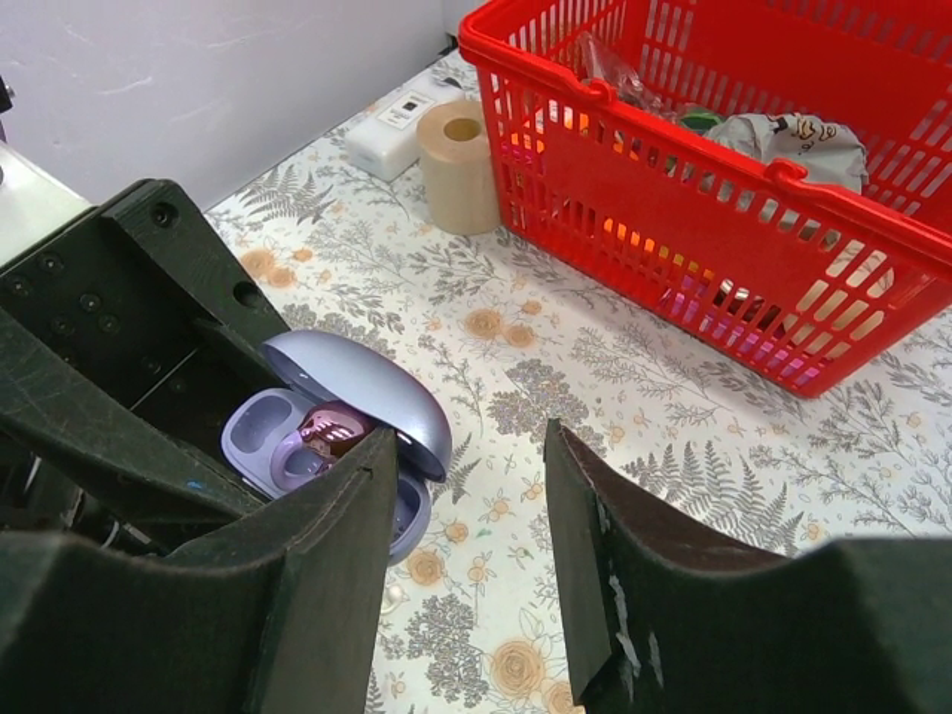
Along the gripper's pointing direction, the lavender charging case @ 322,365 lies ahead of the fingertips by 0.9 inches.
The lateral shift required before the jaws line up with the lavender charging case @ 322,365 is 1.6 inches left.
